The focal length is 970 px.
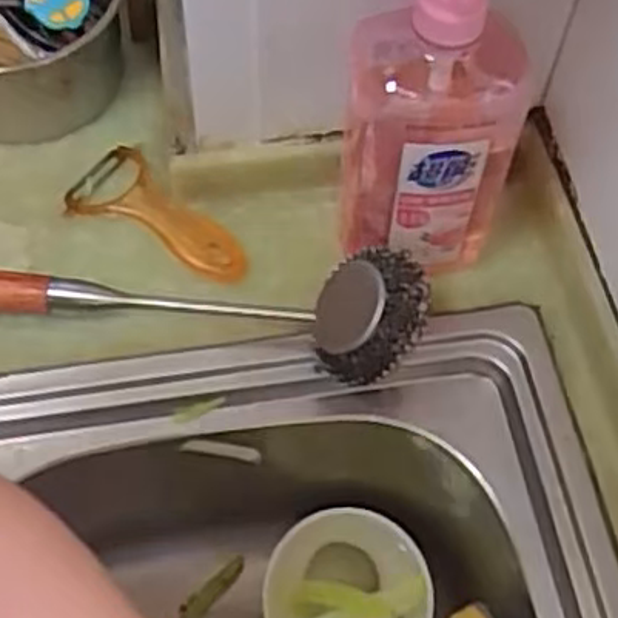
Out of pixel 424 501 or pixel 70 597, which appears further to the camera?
pixel 424 501

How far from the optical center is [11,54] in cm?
64.6

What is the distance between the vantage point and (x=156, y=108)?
2.313ft

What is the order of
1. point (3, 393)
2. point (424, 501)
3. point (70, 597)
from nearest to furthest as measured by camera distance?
point (70, 597) → point (3, 393) → point (424, 501)

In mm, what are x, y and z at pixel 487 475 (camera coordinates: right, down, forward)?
(110, 101, 615)

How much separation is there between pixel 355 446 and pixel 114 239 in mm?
227

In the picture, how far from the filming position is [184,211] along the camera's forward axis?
642mm

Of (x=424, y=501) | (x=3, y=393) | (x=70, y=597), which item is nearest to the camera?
(x=70, y=597)

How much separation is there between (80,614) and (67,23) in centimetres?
41.1

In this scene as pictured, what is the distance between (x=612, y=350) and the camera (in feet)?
1.927

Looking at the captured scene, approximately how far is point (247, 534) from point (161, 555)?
0.068 m

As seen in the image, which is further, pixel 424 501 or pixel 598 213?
pixel 424 501

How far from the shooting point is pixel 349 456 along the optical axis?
2.370 ft

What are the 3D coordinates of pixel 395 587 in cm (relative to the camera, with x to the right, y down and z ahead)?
(6.0, 19.0, 70.2)

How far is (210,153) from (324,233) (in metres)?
0.092

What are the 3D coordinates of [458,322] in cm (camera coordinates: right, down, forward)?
(9.6, 0.8, 62.8)

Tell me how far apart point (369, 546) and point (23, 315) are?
11.39 inches

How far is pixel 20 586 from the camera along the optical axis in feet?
1.306

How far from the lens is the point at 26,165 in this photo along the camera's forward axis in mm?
659

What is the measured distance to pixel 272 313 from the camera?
0.606m

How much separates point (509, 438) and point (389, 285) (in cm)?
13.4

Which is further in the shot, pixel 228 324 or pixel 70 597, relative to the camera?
pixel 228 324

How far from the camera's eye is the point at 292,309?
608mm
